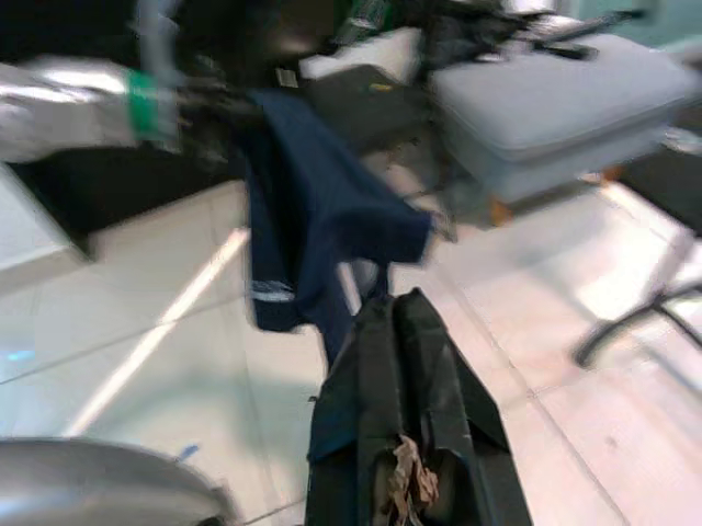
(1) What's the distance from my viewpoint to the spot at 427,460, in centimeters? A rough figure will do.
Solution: 7 centimeters.
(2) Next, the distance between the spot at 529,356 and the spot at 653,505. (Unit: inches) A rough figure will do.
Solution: 13 inches.
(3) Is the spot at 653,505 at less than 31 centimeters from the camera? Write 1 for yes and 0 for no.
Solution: 0
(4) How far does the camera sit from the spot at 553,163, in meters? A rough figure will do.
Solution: 1.03 meters.
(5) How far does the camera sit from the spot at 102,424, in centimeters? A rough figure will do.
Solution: 101 centimeters.
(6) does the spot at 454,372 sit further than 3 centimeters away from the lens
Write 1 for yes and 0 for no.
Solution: 1
